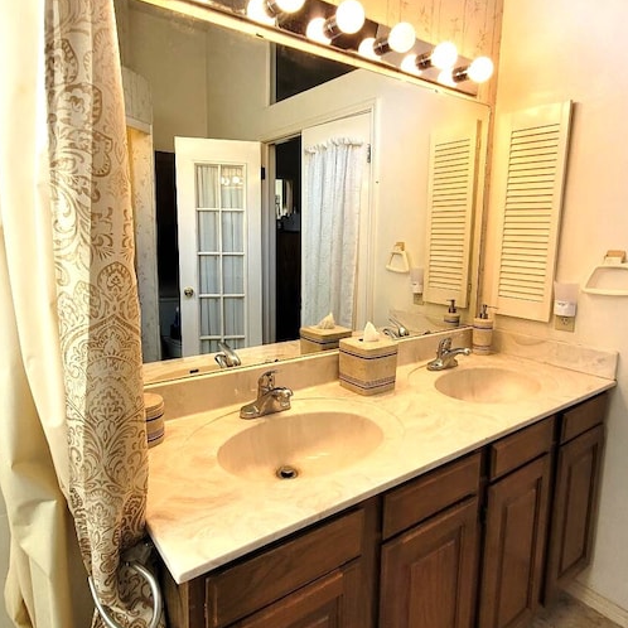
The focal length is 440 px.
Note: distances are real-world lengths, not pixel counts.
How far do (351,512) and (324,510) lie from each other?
10cm

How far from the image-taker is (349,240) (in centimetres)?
156

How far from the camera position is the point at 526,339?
5.72ft

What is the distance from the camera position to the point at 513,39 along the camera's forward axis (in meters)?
1.67

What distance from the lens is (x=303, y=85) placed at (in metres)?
1.35

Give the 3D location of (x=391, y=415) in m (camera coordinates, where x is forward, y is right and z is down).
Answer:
(1.22, 0.22, 0.28)

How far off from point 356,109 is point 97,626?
5.01ft

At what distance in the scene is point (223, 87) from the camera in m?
1.22

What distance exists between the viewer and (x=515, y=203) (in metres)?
1.71

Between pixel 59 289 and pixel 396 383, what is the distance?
107cm

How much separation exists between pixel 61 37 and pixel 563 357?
1738mm

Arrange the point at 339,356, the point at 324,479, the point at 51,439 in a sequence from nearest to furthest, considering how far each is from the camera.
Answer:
the point at 51,439, the point at 324,479, the point at 339,356

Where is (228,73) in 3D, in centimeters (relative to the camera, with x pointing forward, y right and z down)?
(121, -23, -67)

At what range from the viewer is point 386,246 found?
166cm

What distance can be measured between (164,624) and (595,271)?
160 centimetres

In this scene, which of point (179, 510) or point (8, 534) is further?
point (8, 534)

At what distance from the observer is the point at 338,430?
1.24 m

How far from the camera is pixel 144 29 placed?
108 centimetres

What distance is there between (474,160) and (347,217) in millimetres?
648

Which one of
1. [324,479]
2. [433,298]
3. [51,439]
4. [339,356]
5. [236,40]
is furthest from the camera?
[433,298]

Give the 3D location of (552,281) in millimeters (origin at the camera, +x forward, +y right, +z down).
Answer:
(1626, 911, -124)

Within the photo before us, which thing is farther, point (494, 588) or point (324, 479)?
point (494, 588)
